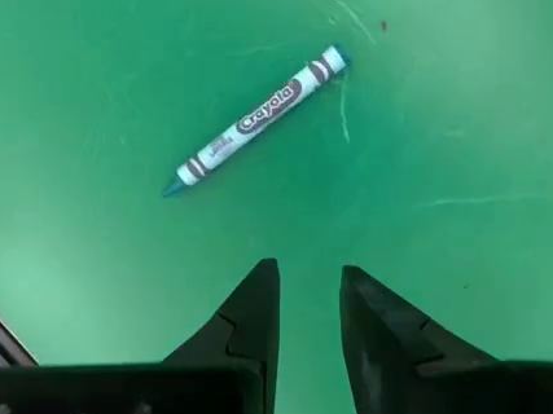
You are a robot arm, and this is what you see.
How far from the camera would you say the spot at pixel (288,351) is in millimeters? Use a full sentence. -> Judging by eye, the spot at pixel (288,351) is 178 mm from the camera.
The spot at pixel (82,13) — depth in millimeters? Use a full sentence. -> The photo places the spot at pixel (82,13) at a depth of 165 mm.
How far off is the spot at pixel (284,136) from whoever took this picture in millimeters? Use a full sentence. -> The photo places the spot at pixel (284,136) at a depth of 160 mm.
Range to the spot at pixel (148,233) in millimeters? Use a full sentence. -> The spot at pixel (148,233) appears at a camera distance of 180 mm.
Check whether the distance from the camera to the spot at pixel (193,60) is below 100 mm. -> Nope
